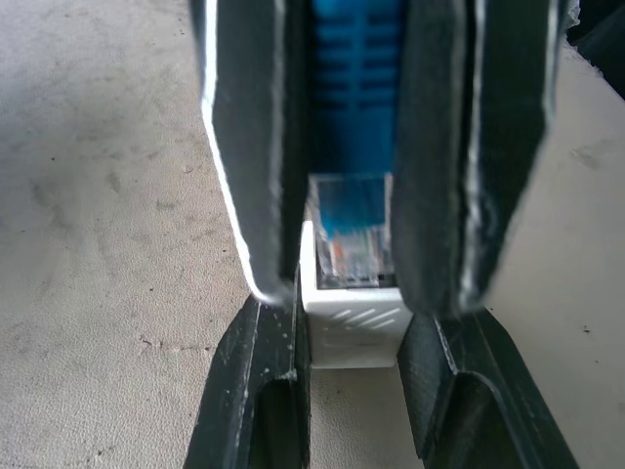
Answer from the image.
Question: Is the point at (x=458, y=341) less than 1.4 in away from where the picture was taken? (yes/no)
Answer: no

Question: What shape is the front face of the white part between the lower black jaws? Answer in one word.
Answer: Rectangular

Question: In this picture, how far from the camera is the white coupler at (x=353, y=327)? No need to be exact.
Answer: 3 in

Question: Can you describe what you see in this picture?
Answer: Black gripper fingers surround a blue piece with a clear plastic end, which is lined up with a white block-like part between another pair of black jaws, above a pale textured surface.

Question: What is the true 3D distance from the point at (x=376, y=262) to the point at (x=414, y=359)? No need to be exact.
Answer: 1 in

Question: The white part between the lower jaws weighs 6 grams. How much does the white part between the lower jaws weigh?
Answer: 6 grams

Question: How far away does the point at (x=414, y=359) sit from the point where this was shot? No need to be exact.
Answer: 3 in

